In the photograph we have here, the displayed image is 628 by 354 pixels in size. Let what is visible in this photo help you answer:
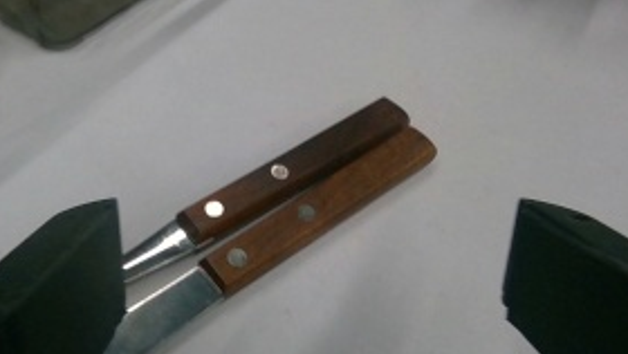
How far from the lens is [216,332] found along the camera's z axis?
13.8 cm

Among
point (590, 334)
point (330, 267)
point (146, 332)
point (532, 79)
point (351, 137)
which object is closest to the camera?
point (590, 334)

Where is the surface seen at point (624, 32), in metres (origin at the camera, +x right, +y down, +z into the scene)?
(0.165, -0.077, 0.277)

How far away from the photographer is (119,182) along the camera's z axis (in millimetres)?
164

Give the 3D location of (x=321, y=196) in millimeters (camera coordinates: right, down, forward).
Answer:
(2, 6, 163)

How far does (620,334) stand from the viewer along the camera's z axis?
2.77 inches

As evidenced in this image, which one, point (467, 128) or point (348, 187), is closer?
point (348, 187)

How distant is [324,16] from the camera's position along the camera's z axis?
243 millimetres

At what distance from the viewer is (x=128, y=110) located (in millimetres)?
185

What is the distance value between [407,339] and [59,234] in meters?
0.11

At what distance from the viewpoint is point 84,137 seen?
173 mm

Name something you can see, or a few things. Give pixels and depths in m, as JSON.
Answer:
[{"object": "steel blade", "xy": [169, 319], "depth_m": 0.134}, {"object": "wooden-handled fork", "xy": [290, 162], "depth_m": 0.169}]

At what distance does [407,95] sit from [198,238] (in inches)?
4.58

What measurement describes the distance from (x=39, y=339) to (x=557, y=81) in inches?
9.56

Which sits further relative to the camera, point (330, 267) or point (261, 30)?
point (261, 30)

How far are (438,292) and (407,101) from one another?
0.290 feet

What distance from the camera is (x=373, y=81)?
0.718 ft

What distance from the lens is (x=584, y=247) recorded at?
77 mm
